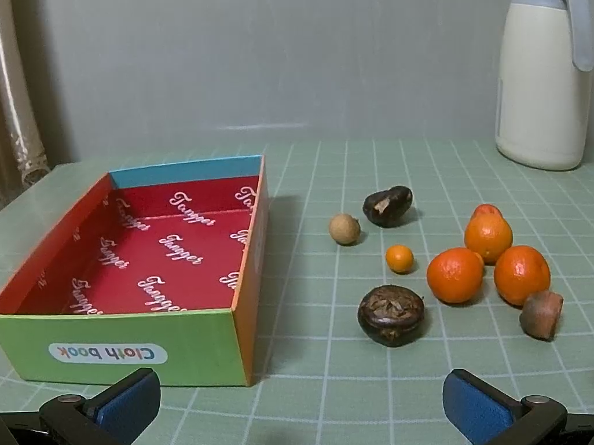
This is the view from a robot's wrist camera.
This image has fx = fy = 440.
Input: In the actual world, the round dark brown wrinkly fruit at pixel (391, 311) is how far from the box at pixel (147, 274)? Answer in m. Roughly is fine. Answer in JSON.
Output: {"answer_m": 0.21}
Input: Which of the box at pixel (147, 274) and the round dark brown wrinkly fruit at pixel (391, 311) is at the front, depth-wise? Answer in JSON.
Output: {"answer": "round dark brown wrinkly fruit"}
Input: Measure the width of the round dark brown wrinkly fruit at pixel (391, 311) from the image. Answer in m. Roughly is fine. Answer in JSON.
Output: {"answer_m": 0.04}
